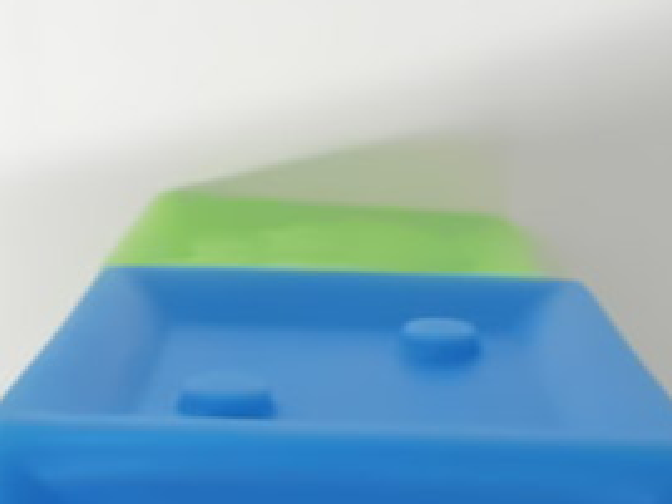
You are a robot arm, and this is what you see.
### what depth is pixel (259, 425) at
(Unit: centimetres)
It's roughly 9.5 centimeters from the lens.

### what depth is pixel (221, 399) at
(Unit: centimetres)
It's roughly 10.0 centimeters from the lens.

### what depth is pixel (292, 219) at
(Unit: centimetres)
It's roughly 18.3 centimeters from the lens.

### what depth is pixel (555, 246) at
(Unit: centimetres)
It's roughly 19.2 centimeters from the lens.

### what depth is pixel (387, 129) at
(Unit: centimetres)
It's roughly 18.8 centimeters from the lens.

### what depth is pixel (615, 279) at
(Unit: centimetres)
It's roughly 19.3 centimeters from the lens.

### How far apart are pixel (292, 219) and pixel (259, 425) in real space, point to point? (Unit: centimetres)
That's roughly 9.0 centimeters.

